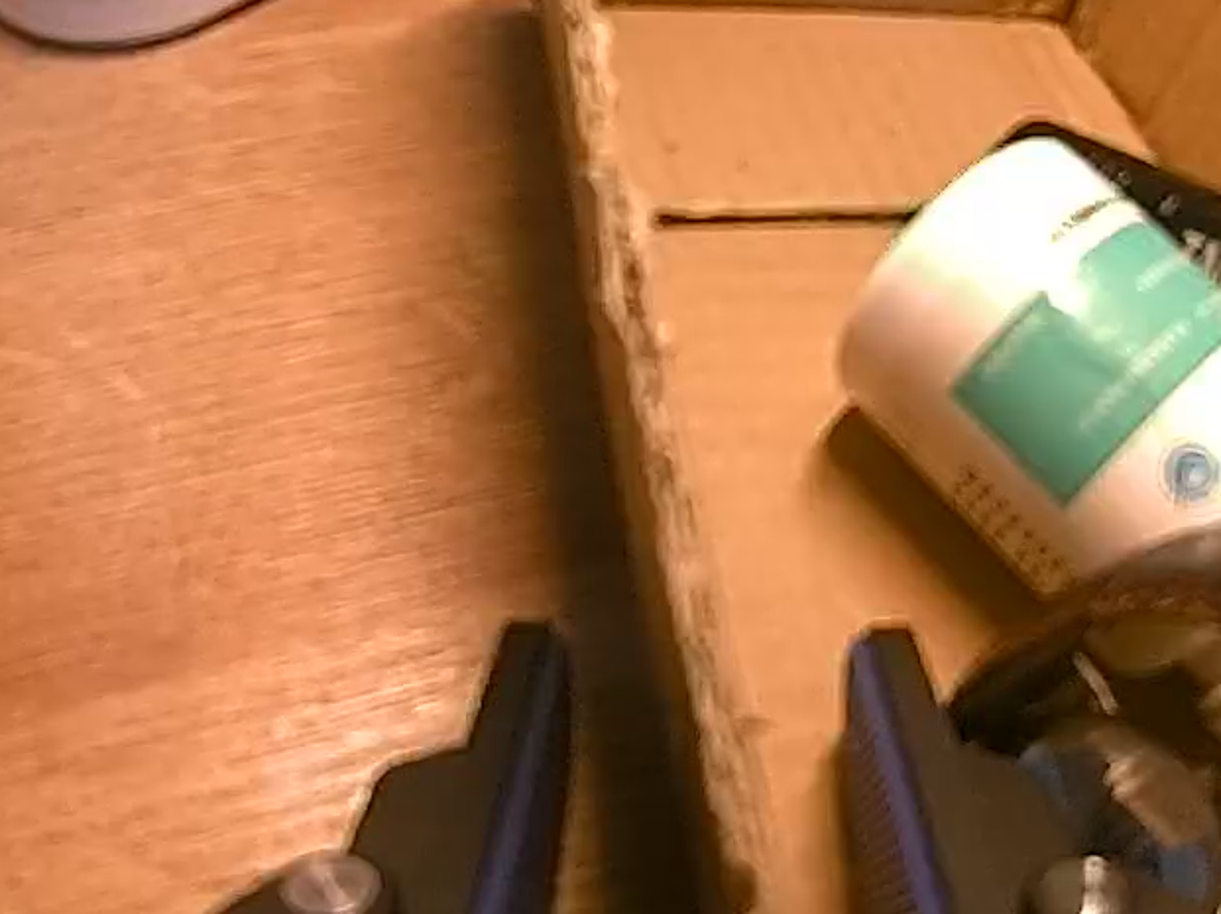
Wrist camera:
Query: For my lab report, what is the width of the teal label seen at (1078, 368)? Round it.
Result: Around 2 cm.
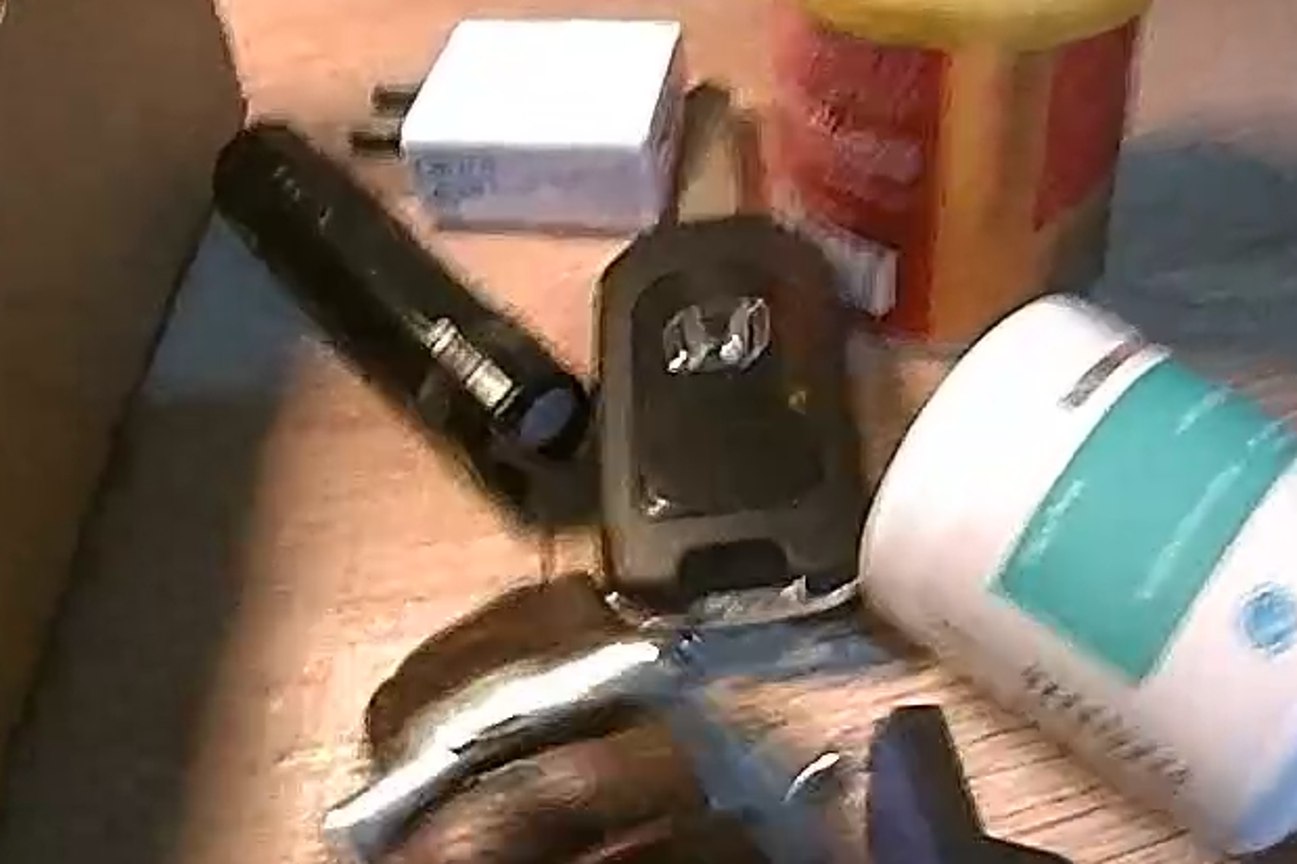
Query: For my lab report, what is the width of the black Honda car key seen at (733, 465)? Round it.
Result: Around 3 cm.
